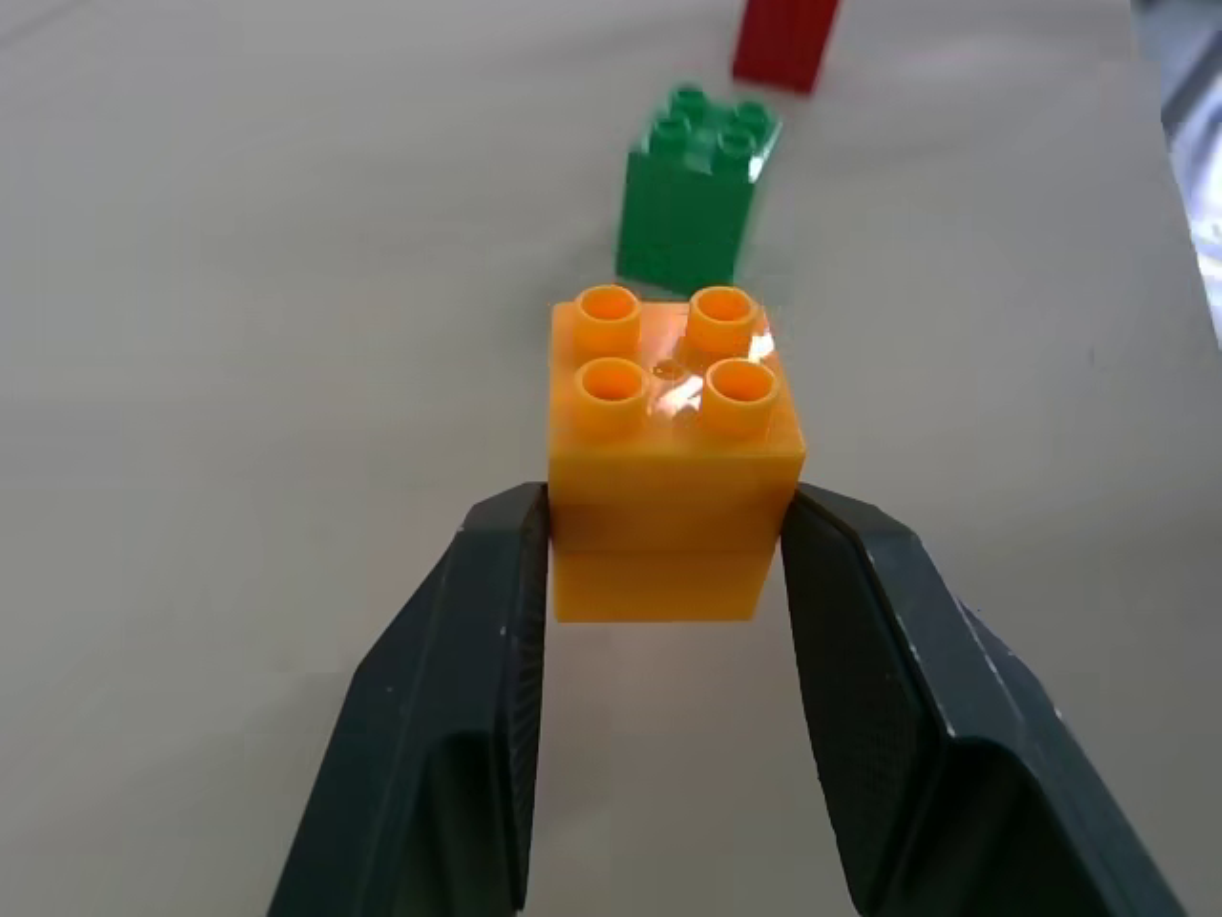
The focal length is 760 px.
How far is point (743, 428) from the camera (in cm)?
9.0
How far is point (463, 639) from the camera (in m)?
0.07
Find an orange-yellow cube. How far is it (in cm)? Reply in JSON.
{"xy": [674, 455], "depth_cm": 9.1}
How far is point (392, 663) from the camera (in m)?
0.07
